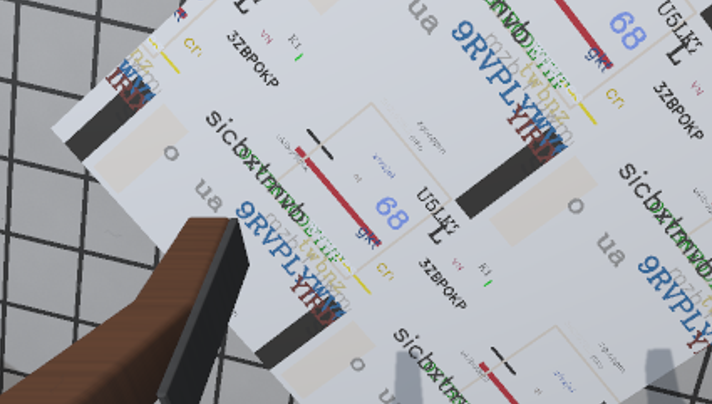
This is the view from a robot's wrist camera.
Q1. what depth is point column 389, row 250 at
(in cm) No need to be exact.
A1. 29 centimetres

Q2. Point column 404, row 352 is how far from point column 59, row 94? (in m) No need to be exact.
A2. 0.16 metres

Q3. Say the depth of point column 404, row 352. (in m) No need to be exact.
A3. 0.30 metres

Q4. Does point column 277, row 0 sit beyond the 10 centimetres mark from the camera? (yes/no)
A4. yes

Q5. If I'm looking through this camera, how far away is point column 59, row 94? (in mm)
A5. 304 millimetres

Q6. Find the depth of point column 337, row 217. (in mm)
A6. 289 millimetres

